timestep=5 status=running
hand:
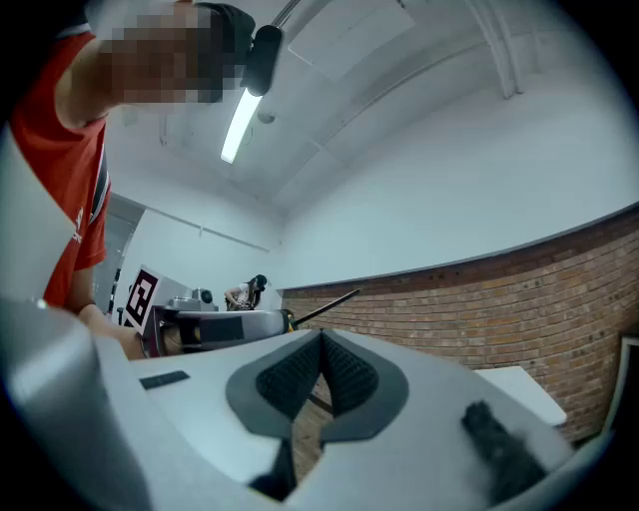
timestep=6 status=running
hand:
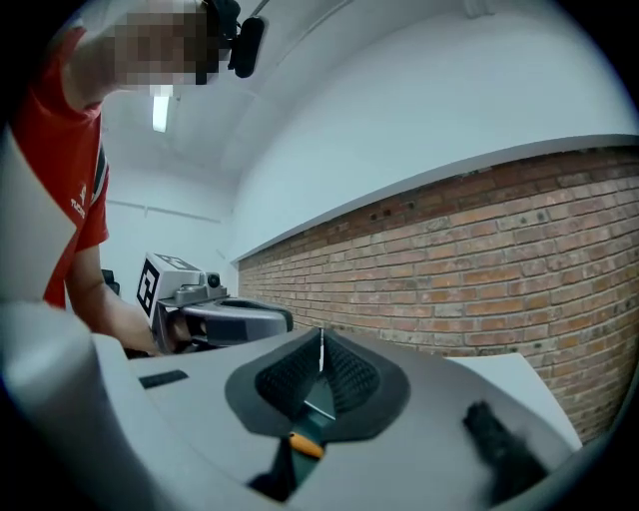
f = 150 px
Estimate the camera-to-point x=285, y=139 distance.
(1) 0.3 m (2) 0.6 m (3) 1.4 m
3

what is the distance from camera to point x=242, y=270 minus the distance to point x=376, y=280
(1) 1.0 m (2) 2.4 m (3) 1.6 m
3

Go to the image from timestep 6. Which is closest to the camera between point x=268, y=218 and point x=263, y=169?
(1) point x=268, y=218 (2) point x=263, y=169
1

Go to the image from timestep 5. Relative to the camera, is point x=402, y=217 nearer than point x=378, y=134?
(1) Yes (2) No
1

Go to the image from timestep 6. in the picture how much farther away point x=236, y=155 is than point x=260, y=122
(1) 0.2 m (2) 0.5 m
2

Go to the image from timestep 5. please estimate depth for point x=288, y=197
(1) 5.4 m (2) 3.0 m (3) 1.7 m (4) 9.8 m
2

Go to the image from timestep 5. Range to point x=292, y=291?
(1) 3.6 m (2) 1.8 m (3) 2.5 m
3

